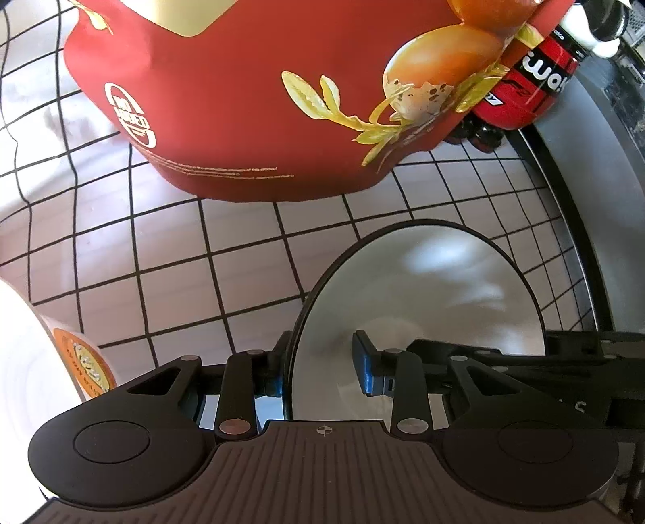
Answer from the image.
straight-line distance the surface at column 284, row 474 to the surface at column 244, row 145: 12.7 cm.
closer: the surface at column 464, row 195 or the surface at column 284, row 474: The surface at column 284, row 474.
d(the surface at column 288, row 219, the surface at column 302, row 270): 3.4 cm.
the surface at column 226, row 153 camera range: 13.0 cm.
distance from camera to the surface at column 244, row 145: 12.7 cm.
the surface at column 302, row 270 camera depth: 18.4 cm.
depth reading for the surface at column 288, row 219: 19.1 cm.
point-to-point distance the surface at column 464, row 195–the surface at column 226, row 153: 19.8 cm.
